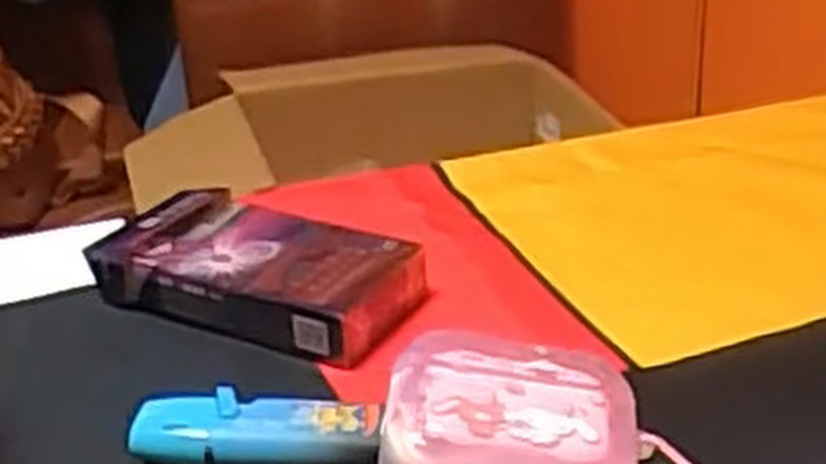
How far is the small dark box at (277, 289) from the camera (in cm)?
41.7
